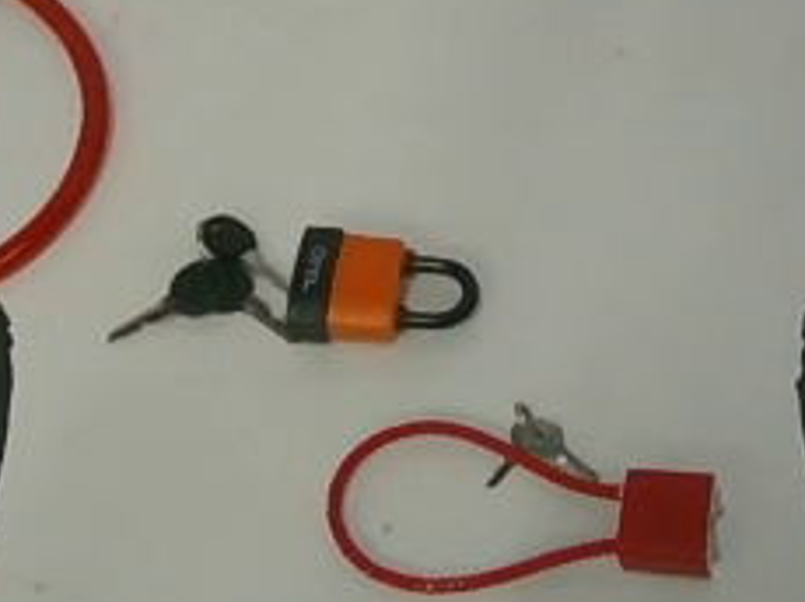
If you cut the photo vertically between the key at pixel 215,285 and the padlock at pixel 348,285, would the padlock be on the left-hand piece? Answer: No
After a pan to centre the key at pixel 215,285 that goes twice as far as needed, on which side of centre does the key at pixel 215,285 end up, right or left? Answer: Right
